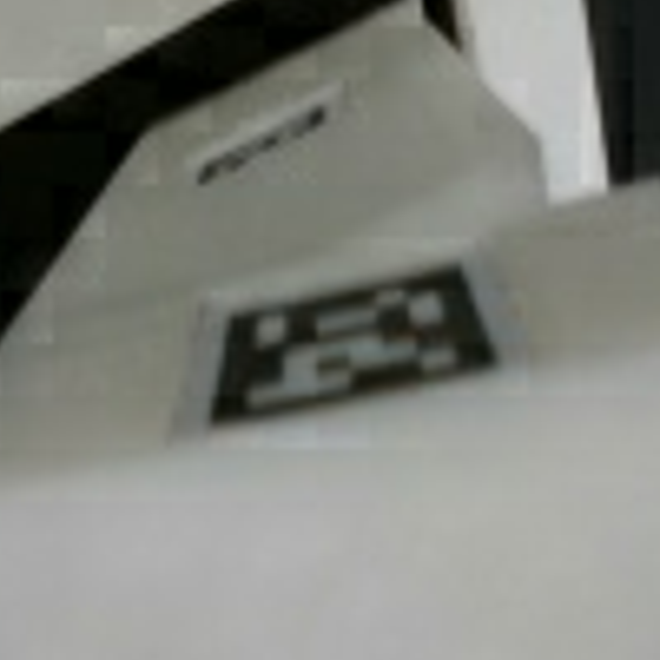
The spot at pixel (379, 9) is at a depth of 22.1 centimetres.
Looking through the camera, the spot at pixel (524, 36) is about 20.0 centimetres away.
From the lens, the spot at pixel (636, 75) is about 22.6 centimetres away.
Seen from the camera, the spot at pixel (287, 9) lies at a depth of 22.1 centimetres.
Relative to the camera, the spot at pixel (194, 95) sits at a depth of 22.4 centimetres.
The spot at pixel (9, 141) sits 22.5 centimetres from the camera.
